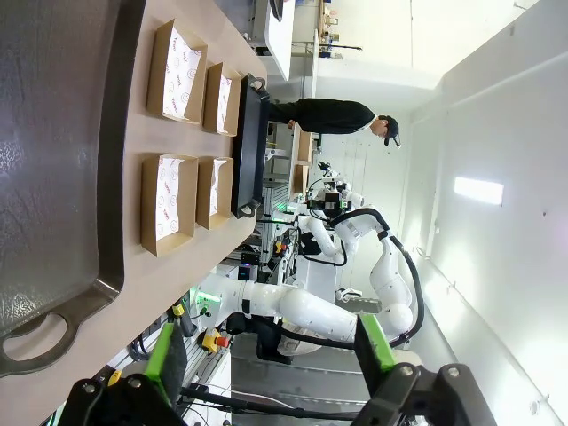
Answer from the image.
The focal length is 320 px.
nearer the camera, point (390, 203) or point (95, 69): point (95, 69)
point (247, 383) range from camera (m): 4.04
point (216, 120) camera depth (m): 0.61
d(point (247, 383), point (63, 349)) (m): 4.37
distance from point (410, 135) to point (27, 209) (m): 5.05
